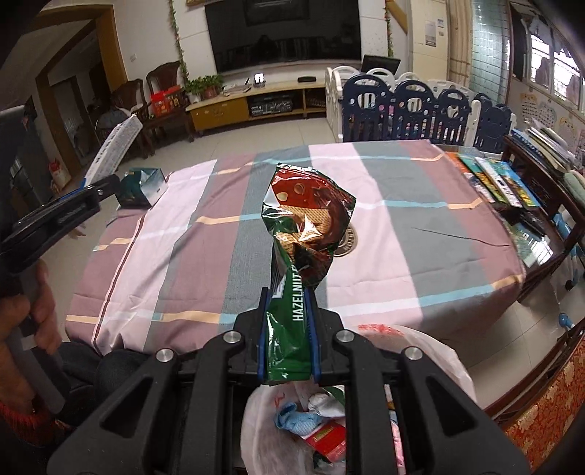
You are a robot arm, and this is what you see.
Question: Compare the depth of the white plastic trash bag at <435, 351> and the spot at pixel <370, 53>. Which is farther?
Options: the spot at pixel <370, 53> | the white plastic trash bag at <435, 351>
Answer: the spot at pixel <370, 53>

